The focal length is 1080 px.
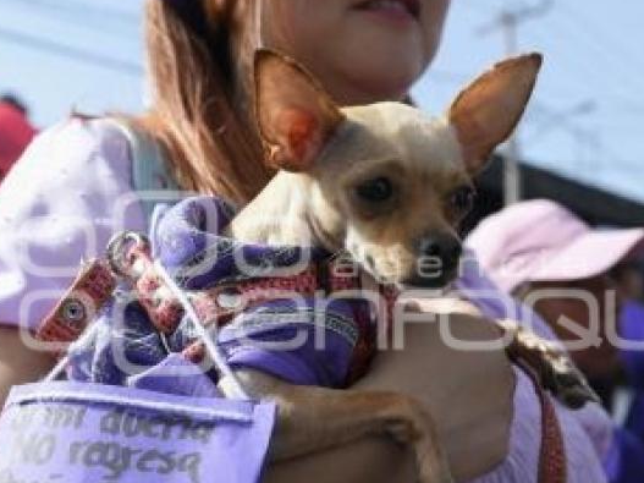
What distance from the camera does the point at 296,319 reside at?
1.09 m

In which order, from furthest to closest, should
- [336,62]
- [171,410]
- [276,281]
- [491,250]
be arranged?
[491,250] > [336,62] > [276,281] > [171,410]

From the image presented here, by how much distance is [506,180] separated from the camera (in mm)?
2994

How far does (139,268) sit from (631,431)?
2.22 metres

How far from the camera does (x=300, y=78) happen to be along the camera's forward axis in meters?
1.24

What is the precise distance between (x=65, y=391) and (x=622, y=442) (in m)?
1.47

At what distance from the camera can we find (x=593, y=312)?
2.58 metres

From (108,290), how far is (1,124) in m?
1.81

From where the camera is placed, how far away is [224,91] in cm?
153

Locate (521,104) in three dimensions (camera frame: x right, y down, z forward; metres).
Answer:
(0.25, -0.17, 1.32)

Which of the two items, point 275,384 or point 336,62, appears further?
point 336,62

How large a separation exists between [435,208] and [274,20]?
0.38m

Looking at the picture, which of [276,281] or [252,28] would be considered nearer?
[276,281]

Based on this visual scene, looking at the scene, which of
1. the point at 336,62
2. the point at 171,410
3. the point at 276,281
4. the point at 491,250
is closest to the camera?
the point at 171,410

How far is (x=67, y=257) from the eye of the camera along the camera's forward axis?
3.91ft

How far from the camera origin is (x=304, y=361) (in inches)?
43.0

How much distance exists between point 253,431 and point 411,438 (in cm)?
22

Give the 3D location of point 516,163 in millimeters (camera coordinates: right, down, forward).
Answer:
(836, -337, 4615)

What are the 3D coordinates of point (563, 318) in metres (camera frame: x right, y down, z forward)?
(0.60, 0.19, 2.65)

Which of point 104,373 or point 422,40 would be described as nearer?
point 104,373

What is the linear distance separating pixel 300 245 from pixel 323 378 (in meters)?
0.16

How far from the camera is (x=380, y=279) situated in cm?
121

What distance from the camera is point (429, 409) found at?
1.17 meters
